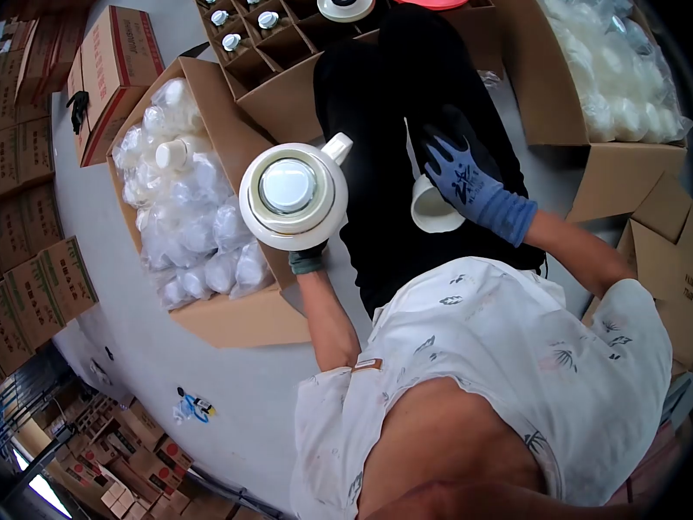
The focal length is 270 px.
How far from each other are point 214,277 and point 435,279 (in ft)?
1.85

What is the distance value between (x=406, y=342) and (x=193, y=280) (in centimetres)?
68.8

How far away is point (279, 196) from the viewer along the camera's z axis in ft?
0.68

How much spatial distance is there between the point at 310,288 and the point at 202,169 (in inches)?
16.52

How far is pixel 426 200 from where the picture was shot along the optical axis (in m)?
0.42

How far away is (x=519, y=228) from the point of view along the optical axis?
0.27 m

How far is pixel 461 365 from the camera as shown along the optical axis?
0.654ft

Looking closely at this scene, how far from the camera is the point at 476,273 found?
30.5cm

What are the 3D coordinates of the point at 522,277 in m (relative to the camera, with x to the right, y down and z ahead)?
(0.225, 0.022, 0.282)

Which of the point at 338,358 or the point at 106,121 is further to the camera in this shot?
the point at 106,121

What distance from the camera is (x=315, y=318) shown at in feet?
1.43

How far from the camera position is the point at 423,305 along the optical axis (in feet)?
1.13

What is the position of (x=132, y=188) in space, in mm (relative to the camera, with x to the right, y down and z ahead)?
(-703, -242, 645)

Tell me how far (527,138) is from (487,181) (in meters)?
0.48

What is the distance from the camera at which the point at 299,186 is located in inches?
8.18

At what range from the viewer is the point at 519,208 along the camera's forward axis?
268 mm

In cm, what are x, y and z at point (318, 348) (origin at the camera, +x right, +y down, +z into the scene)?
(-4.5, 14.7, 42.5)

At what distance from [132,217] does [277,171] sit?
848 mm

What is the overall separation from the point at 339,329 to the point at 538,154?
716mm
